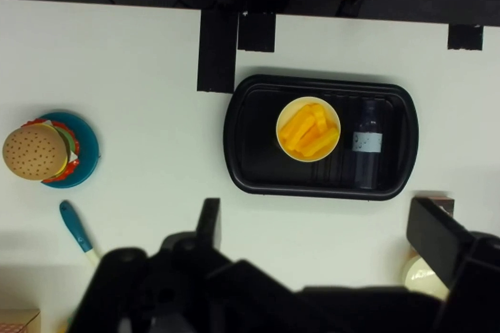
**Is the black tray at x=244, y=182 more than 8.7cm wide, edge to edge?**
yes

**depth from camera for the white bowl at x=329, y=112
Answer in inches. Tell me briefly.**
The white bowl at x=329, y=112 is at a depth of 17.6in.

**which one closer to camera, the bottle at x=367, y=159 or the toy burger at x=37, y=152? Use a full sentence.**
Of the toy burger at x=37, y=152 and the bottle at x=367, y=159, the one nearer the lens is the toy burger.

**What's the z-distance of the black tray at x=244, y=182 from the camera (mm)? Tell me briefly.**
The black tray at x=244, y=182 sits 456mm from the camera.

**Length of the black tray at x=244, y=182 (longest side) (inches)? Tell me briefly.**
Physically, the black tray at x=244, y=182 is about 10.1in in length.

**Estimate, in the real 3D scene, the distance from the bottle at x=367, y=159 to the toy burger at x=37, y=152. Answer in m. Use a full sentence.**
Between the bottle at x=367, y=159 and the toy burger at x=37, y=152, the distance is 0.415m.

